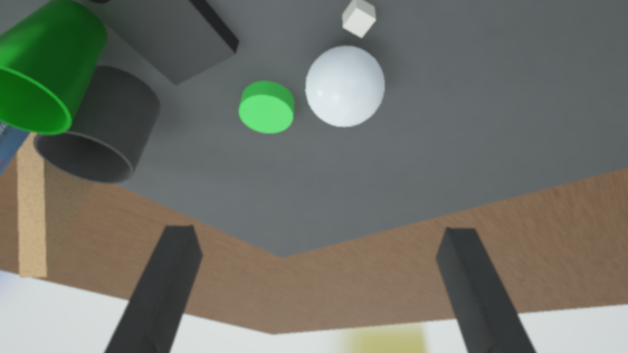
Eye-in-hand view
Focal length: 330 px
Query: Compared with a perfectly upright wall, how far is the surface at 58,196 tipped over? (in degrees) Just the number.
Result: 0
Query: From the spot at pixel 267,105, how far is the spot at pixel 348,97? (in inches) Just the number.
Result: 4
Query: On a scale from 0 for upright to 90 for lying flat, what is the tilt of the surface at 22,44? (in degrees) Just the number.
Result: 6
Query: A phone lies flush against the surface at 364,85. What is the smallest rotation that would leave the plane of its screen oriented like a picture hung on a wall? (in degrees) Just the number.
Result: 40
